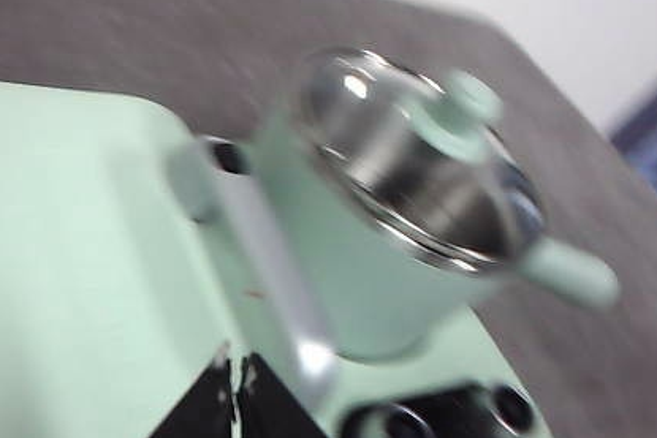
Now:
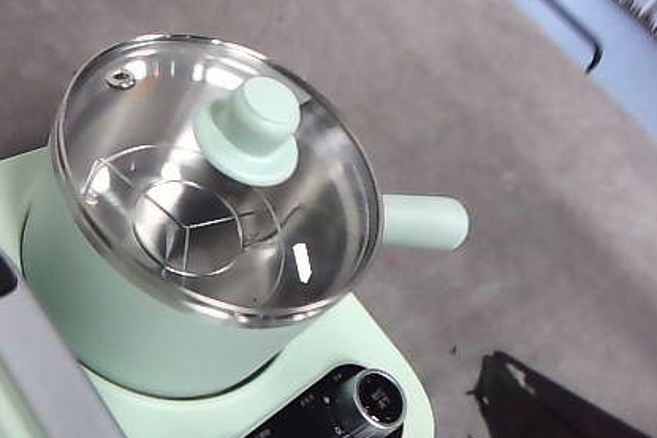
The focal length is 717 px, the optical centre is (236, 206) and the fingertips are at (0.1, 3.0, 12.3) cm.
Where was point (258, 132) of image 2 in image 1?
[464, 110]
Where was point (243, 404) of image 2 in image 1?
[385, 377]
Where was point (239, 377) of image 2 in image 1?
[390, 344]
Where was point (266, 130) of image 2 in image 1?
[469, 111]
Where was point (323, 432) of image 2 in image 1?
[453, 426]
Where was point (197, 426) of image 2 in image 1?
[346, 378]
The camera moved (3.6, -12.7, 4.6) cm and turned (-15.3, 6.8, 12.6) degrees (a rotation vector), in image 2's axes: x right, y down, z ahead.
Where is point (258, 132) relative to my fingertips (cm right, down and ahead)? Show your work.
Match in image 1: (464, 110)
Lens distortion: small
With the camera's turn undone = (464, 110) rotated by (15.3, -6.8, -12.6) degrees = (339, -132)
Shift in y = -132 - 132 = -264 px
Pixels from centre = -132 - 206 = -338 px
Depth = (focal length × move down - pixels from centre × move ahead) / shift = (717 × (-12.7) - (-338) × 4.6) / (-264) = (-9105.9 - (-1554.8)) / (-264) = -7551.1 / (-264) = 28.6 cm
Right of the camera = (x - centre x) × depth / focal length = (258 - 236) × 28.6 / 717 = 0.9 cm
Down from the camera = (y - centre y) × depth / focal length = (132 - 206) × 28.6 / 717 = -3.0 cm
Offset = (right, down, depth) - fingertips = (0.9, -3.0, 28.6) - (0.1, 3.0, 12.3) = (0.8, -6.0, 16.3) cm
Between the fingers? no
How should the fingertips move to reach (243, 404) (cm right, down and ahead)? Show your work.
Match in image 1: (385, 377)
Lens distortion: small
With the camera's turn undone = (385, 377) rotated by (15.3, -6.8, -12.6) degrees = (308, 157)
Shift in y = 157 - 404 = -247 px
Pixels from centre = 157 - 206 = -49 px
Depth = (focal length × move down - pixels from centre × move ahead) / shift = (717 × (-12.7) - (-49) × 4.6) / (-247) = (-9105.9 - (-225.4)) / (-247) = -8880.5 / (-247) = 36.0 cm
Right of the camera = (x - centre x) × depth / focal length = (243 - 236) × 36.0 / 717 = 0.4 cm
Down from the camera = (y - centre y) × depth / focal length = (404 - 206) × 36.0 / 717 = 9.9 cm
Offset = (right, down, depth) - fingertips = (0.4, 9.9, 36.0) - (0.1, 3.0, 12.3) = (0.3, 6.9, 23.7) cm
Between the fingers? no
